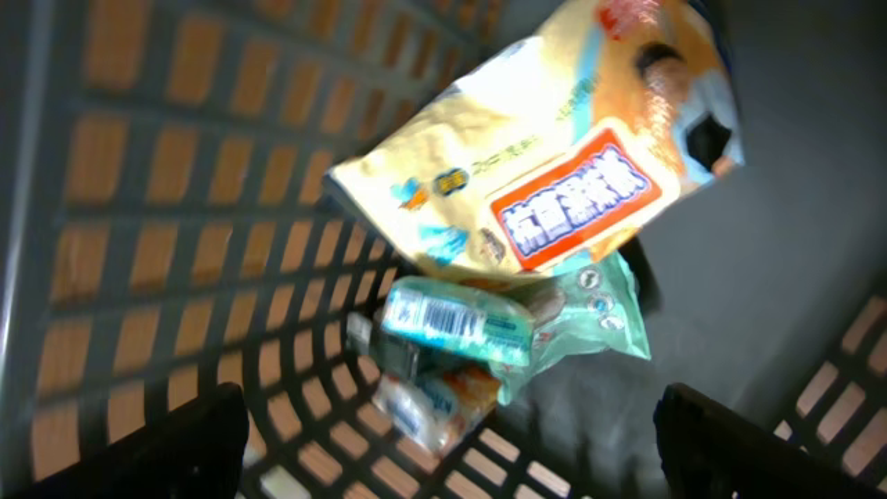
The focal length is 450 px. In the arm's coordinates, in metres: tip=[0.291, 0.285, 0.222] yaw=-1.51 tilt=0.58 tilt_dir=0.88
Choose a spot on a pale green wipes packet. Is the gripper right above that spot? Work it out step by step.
Pale green wipes packet: at (580, 304)
Spot straight below the gripper: (577, 293)
Gap right in the picture ≈ 0.001 m
Gap up in the picture ≈ -0.006 m
Picture right, in the arm's axes = (cos(yaw), sin(yaw)) = (cos(-1.51), sin(-1.51)) = (0.061, -0.998)
Picture up, in the arm's axes = (-sin(yaw), cos(yaw)) = (0.998, 0.061)
Move = gap right × picture right + gap up × picture up = 0.001 × (0.061, -0.998) + (-0.006) × (0.998, 0.061) = (-0.006, -0.001) m
New position = tip + move = (0.291, 0.285) + (-0.006, -0.001) = (0.285, 0.284) m
Distance to move = √((-0.006)² + (-0.001)²) = 0.006 m
Lined up (within 0.02 m)? 0.006 < 0.02, so yes
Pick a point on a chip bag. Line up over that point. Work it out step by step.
Chip bag: at (584, 130)
Spot straight below the gripper: (577, 293)
Gap right in the picture ≈ 0.005 m
Gap up in the picture ≈ 0.084 m
Picture right, in the arm's axes = (cos(yaw), sin(yaw)) = (cos(-1.51), sin(-1.51)) = (0.061, -0.998)
Picture up, in the arm's axes = (-sin(yaw), cos(yaw)) = (0.998, 0.061)
Move = gap right × picture right + gap up × picture up = 0.005 × (0.061, -0.998) + 0.084 × (0.998, 0.061) = (0.084, 0.000) m
New position = tip + move = (0.291, 0.285) + (0.084, 0.000) = (0.375, 0.285) m
Distance to move = √(0.084² + 0.000²) = 0.084 m
Lined up to begin with (within 0.02 m)? 0.084 ≥ 0.02, so no
